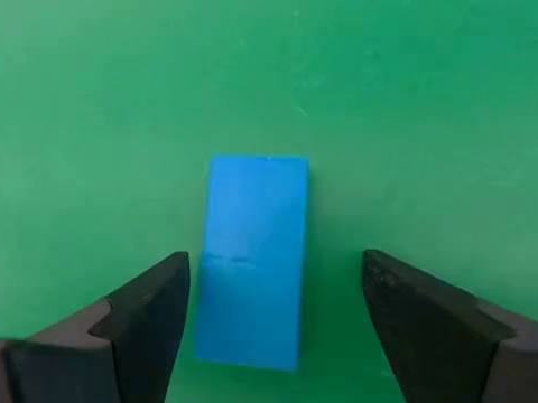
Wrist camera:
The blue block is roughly three centimetres across.
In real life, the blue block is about six centimetres long.
